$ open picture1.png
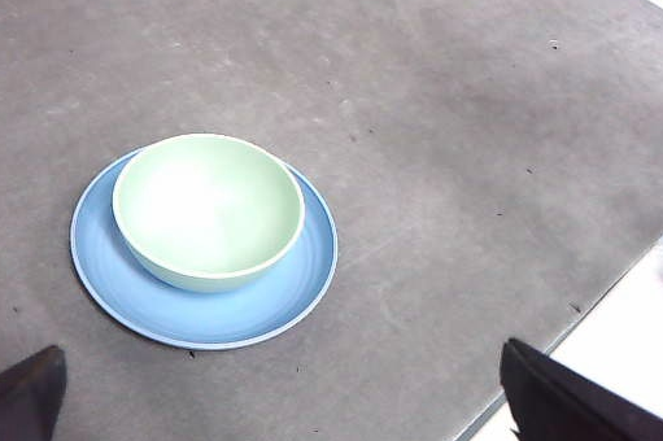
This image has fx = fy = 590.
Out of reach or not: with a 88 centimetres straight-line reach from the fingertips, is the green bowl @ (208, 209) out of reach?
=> No.
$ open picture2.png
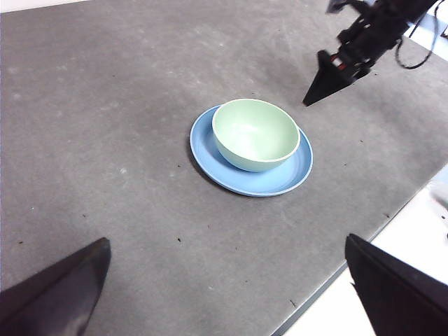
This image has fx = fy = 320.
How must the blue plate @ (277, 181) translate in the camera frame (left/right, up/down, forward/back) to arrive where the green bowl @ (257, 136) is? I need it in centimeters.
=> left 2.5, up 7.7, forward 6.7
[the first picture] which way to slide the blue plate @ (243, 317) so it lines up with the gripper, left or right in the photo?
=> right
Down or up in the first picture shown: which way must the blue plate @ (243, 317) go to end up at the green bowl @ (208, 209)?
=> up
